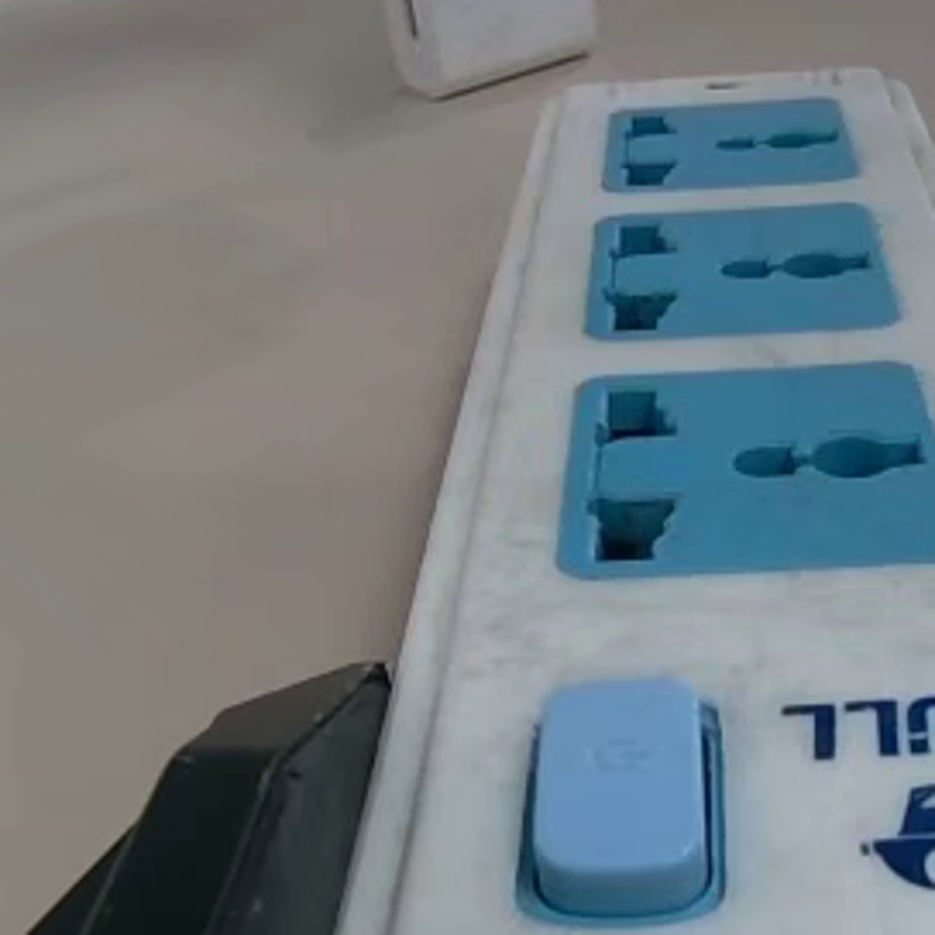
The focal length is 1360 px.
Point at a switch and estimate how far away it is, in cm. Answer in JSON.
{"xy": [623, 747], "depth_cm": 8.7}
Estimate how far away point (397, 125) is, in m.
0.29
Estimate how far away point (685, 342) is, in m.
0.15
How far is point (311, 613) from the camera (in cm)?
15.2
